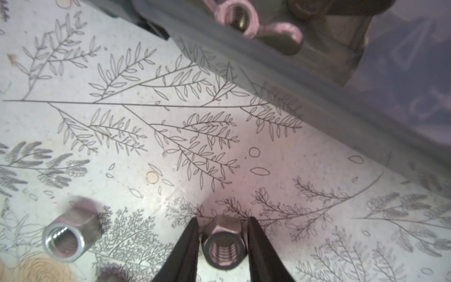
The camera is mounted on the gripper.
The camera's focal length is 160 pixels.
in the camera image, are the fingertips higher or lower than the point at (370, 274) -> higher
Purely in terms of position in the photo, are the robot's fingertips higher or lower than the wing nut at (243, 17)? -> lower
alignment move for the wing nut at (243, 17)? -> 0.8 centimeters right, 10.1 centimeters up
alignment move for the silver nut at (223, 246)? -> 0.0 centimeters left, 1.0 centimeters down
